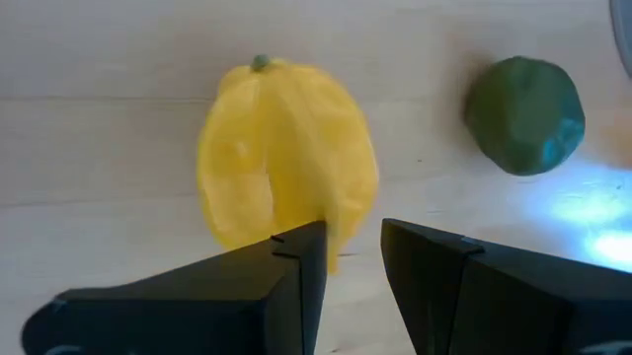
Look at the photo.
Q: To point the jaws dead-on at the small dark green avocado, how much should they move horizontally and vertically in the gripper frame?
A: Right by 0.104 metres, up by 0.027 metres
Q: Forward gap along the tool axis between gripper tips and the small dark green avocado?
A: ~0.079 metres
